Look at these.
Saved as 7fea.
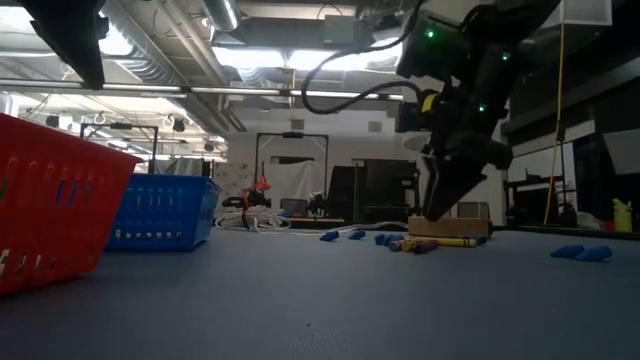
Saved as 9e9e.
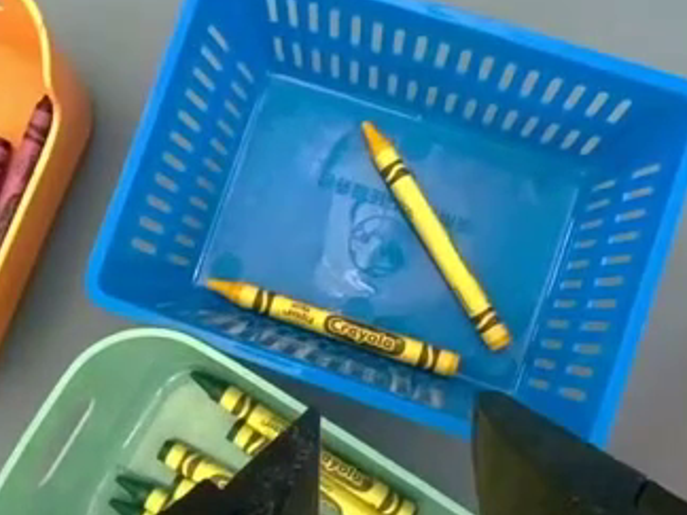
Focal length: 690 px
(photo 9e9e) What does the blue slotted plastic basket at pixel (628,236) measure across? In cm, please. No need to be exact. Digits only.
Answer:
15
